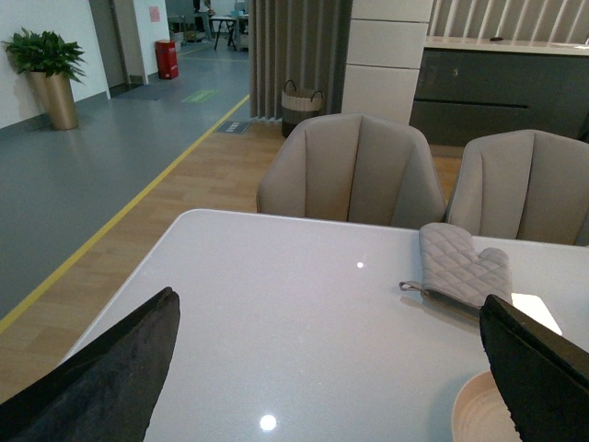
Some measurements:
<question>How far from the camera would you say pixel (455, 421) is?</question>
<answer>approx. 0.388 metres</answer>
<question>Estimate depth: pixel (280, 378).</question>
<answer>approx. 0.460 metres</answer>
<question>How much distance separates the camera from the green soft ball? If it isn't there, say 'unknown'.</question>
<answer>unknown</answer>
